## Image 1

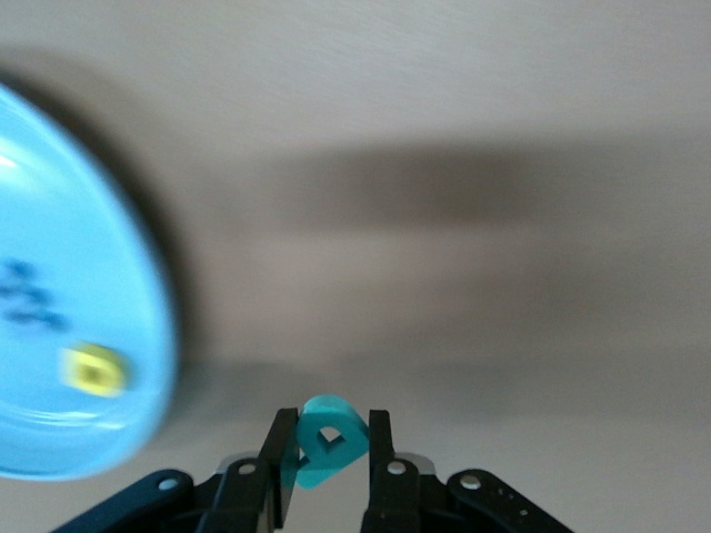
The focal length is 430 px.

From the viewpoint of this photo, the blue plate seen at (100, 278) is 180 millimeters away.
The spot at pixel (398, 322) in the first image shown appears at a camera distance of 173 millimeters.
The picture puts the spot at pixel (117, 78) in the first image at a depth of 157 millimeters.
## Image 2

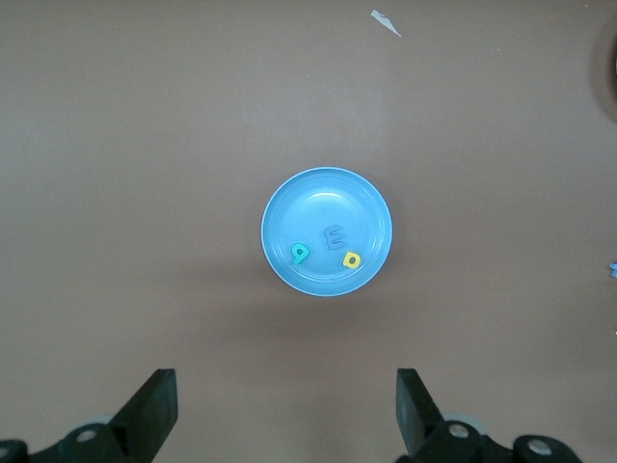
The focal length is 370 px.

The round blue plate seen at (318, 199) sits 574 millimeters from the camera.
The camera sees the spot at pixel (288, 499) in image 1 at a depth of 139 millimeters.
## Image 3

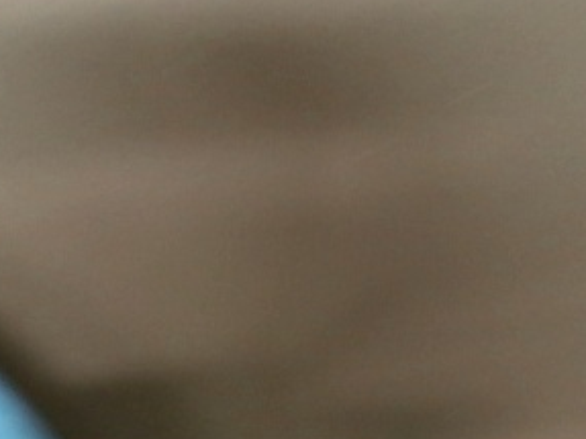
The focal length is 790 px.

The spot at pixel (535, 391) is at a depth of 212 millimeters.
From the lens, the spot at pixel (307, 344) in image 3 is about 204 millimeters away.
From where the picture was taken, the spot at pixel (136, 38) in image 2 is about 541 millimeters away.
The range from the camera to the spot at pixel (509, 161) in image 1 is 145 millimeters.
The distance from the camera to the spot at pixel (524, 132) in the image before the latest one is 569 millimeters.
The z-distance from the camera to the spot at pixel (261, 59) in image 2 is 548 millimeters.
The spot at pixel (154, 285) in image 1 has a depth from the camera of 163 millimeters.
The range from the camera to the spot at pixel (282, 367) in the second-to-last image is 616 millimeters.
